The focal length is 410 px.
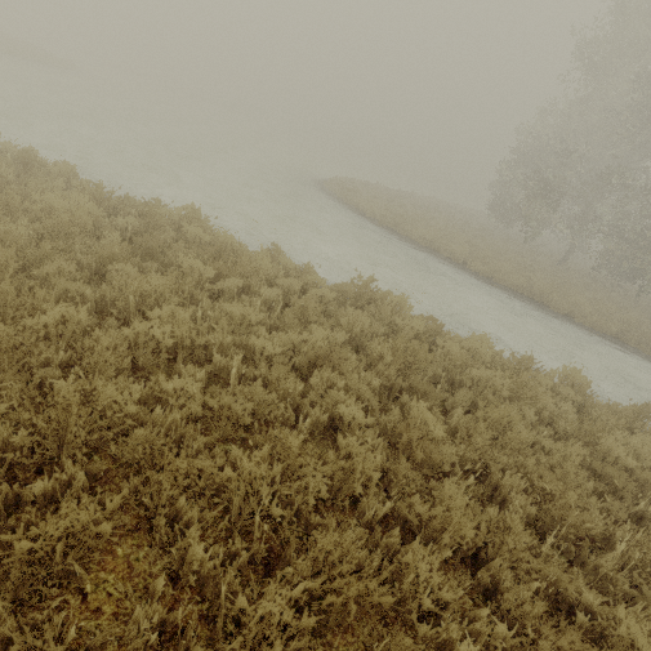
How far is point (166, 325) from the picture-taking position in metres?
4.71

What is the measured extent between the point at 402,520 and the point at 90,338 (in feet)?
12.5

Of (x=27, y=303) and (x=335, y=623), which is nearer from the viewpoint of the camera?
(x=335, y=623)

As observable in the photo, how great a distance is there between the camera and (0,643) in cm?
224

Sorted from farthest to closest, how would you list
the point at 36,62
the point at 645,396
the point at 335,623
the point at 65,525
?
the point at 36,62 → the point at 645,396 → the point at 335,623 → the point at 65,525

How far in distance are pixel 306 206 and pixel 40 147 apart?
9.79 m

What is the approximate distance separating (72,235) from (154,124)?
22626 millimetres

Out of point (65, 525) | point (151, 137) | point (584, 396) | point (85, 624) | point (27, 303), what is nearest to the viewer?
point (65, 525)

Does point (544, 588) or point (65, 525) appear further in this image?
point (544, 588)

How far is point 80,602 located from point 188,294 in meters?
4.32

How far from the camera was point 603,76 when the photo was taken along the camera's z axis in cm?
2470

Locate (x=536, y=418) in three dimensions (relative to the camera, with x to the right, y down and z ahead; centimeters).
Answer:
(318, 139, 651)

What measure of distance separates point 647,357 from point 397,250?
922 cm

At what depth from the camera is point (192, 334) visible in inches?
198

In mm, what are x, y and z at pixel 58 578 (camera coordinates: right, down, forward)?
(-1773, 1666, 2701)

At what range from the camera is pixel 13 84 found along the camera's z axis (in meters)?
20.1

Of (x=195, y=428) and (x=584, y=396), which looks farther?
(x=584, y=396)

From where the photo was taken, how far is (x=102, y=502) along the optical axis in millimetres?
3145

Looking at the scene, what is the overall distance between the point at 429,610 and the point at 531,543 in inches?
55.7

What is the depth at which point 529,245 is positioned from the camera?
98.9 ft

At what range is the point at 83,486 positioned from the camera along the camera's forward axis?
315cm

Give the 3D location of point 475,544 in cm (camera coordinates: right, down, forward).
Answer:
(135, 199, 393)

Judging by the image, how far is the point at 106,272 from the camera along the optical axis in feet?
20.3
